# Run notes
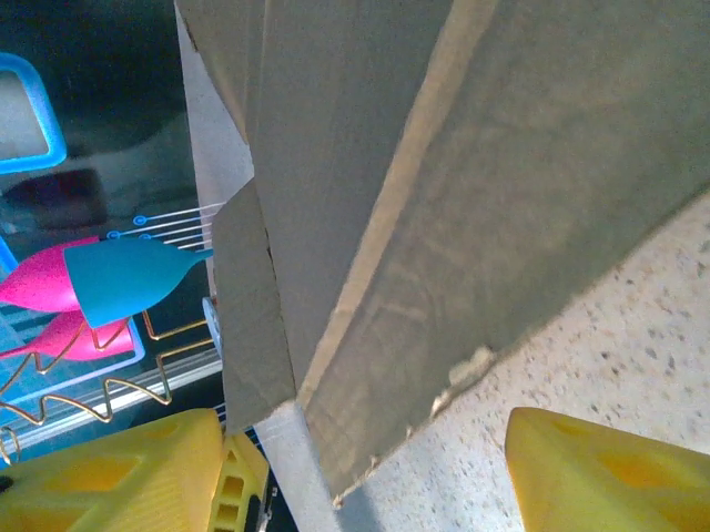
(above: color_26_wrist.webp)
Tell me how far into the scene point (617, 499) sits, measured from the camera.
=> 5.7 cm
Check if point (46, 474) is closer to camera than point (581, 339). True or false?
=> true
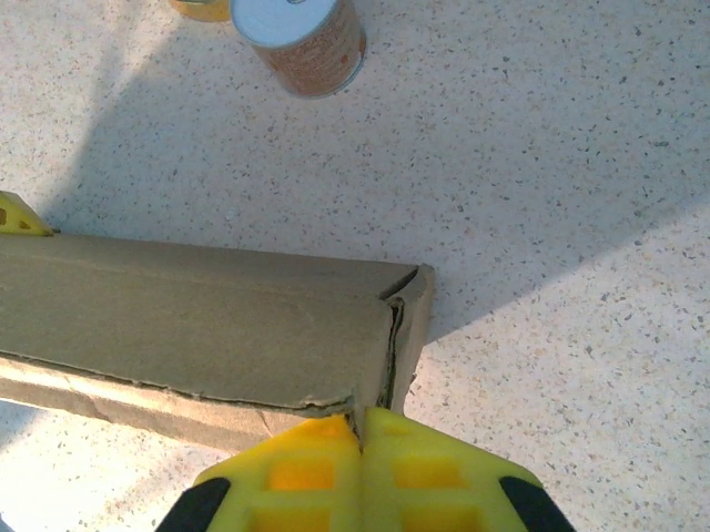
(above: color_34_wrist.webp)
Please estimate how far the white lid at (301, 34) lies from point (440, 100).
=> 9.9 cm
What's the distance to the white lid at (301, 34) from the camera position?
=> 25.7 cm
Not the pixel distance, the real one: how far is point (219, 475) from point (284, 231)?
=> 25.1 cm
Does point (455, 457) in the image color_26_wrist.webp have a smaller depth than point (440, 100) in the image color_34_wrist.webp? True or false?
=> true
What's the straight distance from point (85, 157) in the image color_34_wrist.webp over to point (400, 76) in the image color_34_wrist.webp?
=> 27.5 cm
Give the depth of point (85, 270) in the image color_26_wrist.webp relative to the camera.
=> 39.9 cm
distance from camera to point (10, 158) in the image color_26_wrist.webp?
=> 48.1 cm
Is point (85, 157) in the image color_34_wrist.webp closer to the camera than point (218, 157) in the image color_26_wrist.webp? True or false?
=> true
